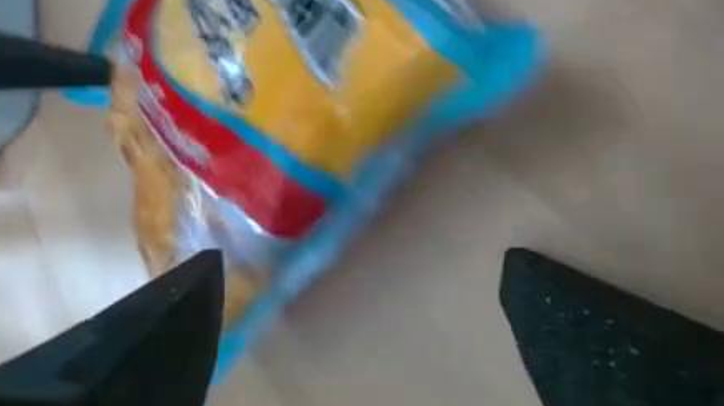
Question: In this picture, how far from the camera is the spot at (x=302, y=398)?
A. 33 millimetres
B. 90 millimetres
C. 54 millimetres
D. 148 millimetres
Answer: D.

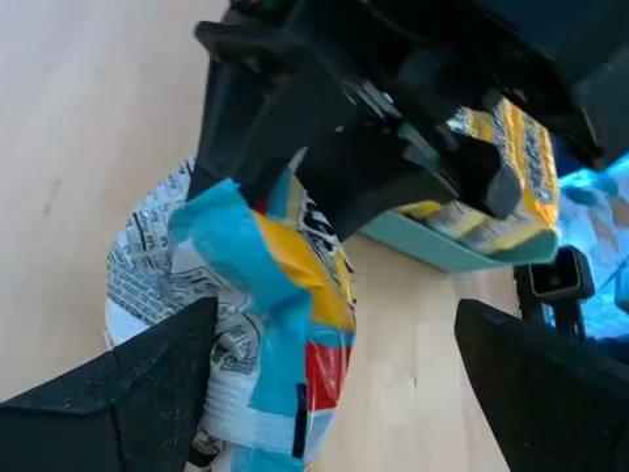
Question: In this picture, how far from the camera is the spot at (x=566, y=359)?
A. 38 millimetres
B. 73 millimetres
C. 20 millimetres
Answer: B.

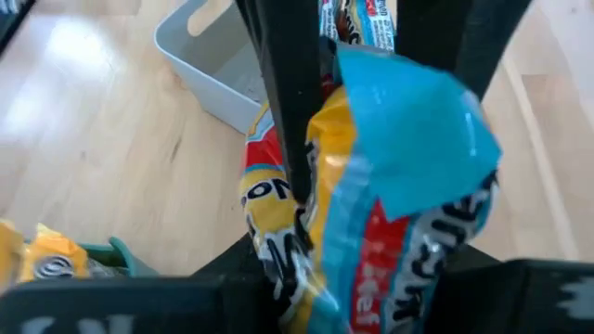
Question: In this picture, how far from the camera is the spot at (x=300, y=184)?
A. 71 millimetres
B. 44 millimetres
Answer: A.

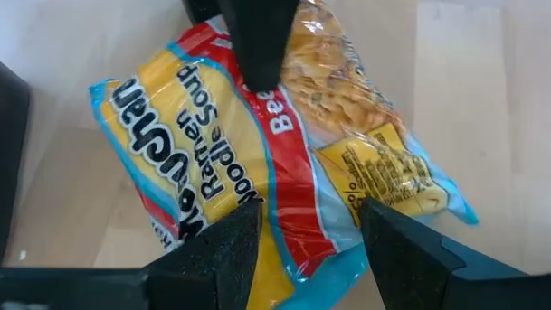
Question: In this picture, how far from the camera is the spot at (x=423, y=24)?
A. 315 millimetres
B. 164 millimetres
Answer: B.

